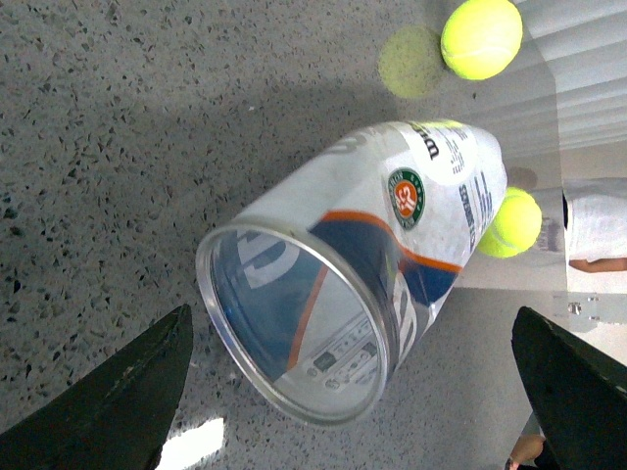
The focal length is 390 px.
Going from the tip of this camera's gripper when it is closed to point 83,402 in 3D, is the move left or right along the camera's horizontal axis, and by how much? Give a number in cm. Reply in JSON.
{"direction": "left", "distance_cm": 4.8}

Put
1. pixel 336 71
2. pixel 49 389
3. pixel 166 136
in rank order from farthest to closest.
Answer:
pixel 336 71, pixel 166 136, pixel 49 389

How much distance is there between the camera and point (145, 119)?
13.3 cm

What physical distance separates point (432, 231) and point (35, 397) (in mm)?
146

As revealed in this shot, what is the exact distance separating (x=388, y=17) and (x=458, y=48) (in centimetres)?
8.7

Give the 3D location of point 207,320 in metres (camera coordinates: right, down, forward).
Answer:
(-0.040, 0.030, 0.148)

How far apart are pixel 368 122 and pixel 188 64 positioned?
0.444 ft

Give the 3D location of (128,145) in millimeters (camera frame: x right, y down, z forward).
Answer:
(-61, -31, 128)

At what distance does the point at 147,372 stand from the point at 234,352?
7.4 cm

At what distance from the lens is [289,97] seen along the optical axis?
0.633ft

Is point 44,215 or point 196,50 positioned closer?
point 44,215

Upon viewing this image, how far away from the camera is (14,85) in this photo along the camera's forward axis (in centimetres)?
10.5

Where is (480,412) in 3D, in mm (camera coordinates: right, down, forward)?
(176, 181, 409)

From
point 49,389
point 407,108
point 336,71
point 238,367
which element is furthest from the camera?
point 407,108

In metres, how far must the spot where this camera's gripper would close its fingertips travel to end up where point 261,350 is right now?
0.06

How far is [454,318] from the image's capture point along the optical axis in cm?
35.7

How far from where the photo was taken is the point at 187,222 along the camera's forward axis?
0.14 metres

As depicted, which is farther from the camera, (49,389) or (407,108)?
(407,108)

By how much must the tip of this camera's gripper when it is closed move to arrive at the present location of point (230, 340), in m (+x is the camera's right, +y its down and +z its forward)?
(-0.040, 0.016, 0.046)

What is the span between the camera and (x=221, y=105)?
159 mm

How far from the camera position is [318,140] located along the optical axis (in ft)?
0.69

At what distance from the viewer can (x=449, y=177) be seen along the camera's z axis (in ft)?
0.58

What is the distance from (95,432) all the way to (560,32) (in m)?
0.94

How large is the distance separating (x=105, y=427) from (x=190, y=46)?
0.442 feet

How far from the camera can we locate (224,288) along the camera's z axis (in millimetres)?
144

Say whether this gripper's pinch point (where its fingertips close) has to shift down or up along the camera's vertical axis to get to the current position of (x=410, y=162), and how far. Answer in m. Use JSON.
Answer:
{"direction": "up", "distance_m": 0.053}

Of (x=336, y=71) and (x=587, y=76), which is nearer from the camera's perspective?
(x=336, y=71)
